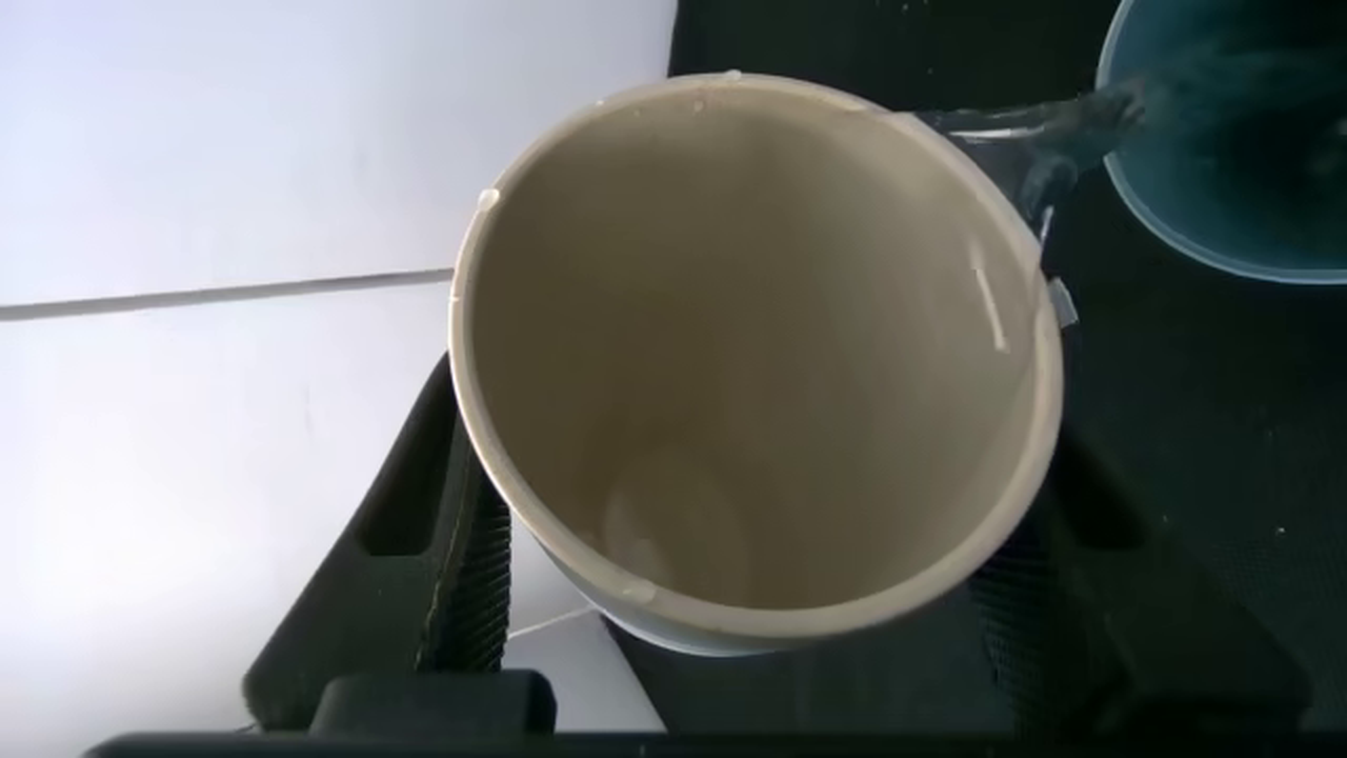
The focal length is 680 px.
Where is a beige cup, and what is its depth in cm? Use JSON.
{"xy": [727, 251], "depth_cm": 12.0}
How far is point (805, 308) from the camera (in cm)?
12.4
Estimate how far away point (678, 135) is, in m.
0.100
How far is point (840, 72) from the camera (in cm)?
30.4
